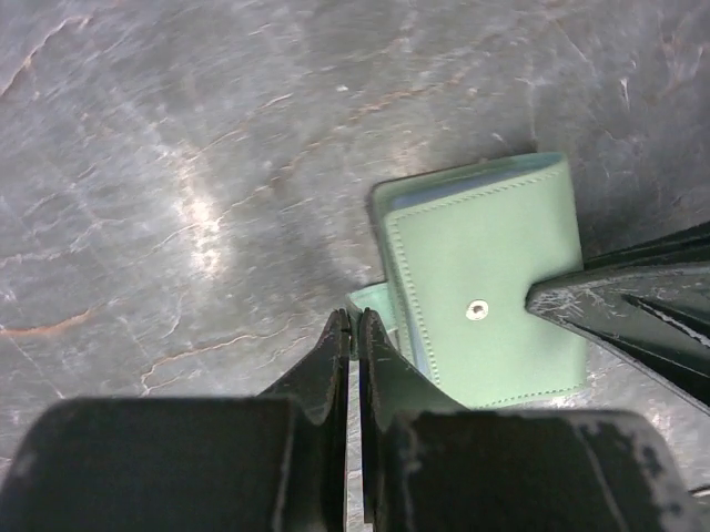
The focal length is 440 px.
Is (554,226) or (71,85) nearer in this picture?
(71,85)

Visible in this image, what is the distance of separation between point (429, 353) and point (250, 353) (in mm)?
76

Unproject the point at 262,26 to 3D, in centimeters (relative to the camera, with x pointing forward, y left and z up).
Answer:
(14.8, 3.4, 8.3)

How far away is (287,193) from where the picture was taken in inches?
6.59

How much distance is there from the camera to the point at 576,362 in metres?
0.193

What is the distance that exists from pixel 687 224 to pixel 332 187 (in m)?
0.168

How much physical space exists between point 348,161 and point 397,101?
2.9 centimetres

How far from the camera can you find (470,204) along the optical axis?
16.3 centimetres

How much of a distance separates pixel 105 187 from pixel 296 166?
0.227ft

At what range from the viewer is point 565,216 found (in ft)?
0.561

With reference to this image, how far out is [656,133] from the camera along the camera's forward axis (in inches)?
7.28

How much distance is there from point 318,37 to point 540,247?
0.377ft

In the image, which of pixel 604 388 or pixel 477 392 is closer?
pixel 477 392

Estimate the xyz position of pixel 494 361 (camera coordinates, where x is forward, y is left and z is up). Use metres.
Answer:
(0.188, -0.057, -0.041)

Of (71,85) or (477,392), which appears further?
(477,392)

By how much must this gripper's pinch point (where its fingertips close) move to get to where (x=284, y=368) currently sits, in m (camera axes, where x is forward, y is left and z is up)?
(0.042, 0.032, -0.025)

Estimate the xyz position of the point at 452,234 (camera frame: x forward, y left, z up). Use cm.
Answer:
(16.6, -3.4, 1.3)

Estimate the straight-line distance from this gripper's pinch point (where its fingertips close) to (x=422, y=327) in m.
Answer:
0.039

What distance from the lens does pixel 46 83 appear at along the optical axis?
14.3 cm

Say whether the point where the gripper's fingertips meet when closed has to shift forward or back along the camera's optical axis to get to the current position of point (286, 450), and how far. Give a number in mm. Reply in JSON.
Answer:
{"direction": "back", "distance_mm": 115}

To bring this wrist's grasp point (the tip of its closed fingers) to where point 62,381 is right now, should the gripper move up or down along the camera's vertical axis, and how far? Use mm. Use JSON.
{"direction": "down", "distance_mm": 27}

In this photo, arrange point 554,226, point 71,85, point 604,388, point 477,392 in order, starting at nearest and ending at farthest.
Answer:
1. point 71,85
2. point 554,226
3. point 477,392
4. point 604,388

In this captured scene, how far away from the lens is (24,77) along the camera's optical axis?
0.141 m

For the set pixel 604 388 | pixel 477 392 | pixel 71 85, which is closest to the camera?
pixel 71 85

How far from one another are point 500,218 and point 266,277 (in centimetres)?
9.5

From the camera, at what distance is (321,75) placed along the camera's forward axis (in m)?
0.156

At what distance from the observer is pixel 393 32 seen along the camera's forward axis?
0.509ft
